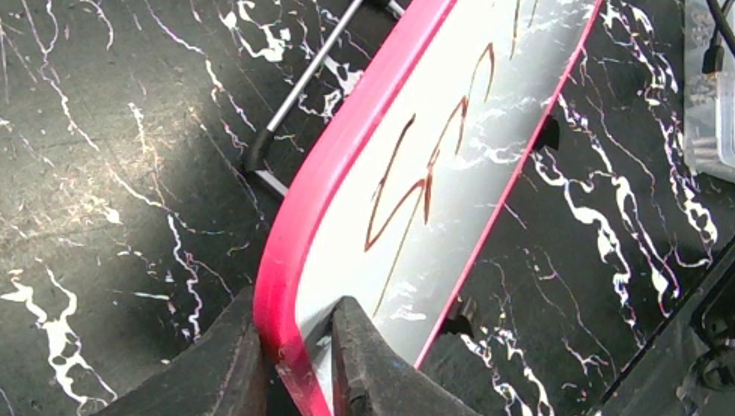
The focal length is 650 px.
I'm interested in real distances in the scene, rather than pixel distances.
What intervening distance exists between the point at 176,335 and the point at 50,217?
0.085 metres

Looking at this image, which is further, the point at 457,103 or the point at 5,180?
the point at 5,180

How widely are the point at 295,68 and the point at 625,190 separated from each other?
0.277 meters

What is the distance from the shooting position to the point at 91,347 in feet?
0.988

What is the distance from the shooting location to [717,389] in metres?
0.522

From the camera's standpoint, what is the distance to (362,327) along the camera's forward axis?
0.380 ft

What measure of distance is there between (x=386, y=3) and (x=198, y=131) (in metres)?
0.154

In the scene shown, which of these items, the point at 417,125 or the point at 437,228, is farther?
the point at 437,228

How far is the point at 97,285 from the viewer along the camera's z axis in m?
0.308

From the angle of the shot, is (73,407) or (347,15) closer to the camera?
(73,407)

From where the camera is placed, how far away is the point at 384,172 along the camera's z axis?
0.131m

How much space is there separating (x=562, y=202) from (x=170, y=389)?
0.423 meters

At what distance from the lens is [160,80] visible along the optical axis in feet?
1.117

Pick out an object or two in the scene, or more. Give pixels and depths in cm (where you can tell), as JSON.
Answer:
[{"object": "table", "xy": [118, 166], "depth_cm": 32.2}, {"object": "whiteboard", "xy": [464, 143]}]

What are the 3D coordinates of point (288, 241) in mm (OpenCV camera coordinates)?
(-13, 6, 105)

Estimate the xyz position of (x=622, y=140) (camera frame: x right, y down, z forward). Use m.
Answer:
(0.193, -0.051, 0.517)

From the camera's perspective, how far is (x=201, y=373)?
0.092 meters

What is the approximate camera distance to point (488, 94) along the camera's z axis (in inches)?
8.09
